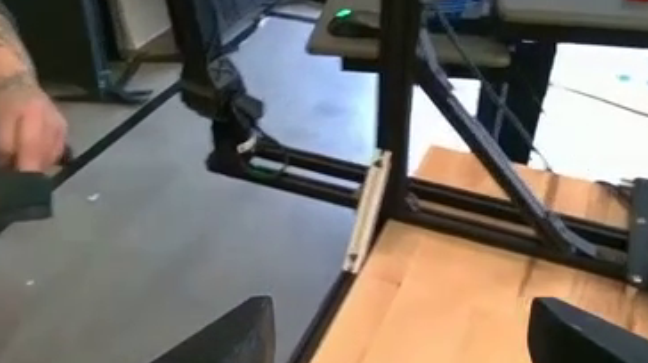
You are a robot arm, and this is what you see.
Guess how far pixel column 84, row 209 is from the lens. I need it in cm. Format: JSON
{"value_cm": 225.1}
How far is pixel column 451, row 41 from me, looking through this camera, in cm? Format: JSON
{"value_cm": 104.0}
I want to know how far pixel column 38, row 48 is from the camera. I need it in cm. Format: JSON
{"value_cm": 290.9}
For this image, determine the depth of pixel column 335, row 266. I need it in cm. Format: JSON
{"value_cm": 71.3}
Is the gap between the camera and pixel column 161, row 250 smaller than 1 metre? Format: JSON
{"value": false}
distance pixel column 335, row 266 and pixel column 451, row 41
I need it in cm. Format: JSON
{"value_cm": 52.8}
